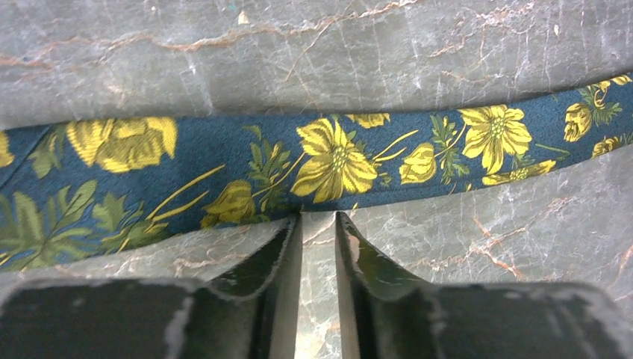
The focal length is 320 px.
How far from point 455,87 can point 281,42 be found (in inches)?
3.59

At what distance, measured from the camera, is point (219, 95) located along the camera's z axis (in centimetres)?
12.8

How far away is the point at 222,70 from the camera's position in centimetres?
12.6

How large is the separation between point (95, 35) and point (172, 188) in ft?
0.196

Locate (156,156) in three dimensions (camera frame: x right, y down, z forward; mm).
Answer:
(-53, -8, 103)

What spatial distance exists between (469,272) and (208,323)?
19.3 centimetres

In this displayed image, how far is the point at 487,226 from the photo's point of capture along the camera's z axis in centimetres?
19.6

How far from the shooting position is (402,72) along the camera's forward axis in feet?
0.497

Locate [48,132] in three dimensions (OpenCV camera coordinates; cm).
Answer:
(-8.2, -1.4, 9.6)

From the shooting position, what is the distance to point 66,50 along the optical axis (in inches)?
4.26

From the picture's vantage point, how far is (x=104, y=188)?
0.326 feet

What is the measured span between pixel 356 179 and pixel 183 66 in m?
0.081

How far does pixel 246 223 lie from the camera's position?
0.408 ft

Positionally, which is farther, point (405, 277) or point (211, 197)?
point (211, 197)

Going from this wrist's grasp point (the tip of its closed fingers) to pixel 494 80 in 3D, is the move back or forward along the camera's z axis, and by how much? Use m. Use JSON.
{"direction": "forward", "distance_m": 0.021}

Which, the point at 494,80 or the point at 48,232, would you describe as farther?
the point at 494,80

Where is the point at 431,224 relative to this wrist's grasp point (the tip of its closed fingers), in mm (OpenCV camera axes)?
(63, 6, 31)

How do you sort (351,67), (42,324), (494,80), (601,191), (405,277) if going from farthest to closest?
(601,191) > (494,80) > (351,67) > (405,277) > (42,324)

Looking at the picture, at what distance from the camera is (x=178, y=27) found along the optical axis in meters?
0.117

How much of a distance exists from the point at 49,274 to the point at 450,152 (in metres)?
0.176

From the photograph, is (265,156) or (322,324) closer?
(265,156)

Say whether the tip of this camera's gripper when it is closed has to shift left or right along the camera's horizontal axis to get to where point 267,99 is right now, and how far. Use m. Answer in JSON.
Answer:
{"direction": "left", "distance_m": 0.020}

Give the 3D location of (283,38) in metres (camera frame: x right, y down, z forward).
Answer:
(-0.016, -0.057, 0.130)

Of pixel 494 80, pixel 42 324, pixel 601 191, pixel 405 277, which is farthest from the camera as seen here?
pixel 601 191

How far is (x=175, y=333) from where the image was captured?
4.0 centimetres

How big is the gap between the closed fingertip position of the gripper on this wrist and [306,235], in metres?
0.012
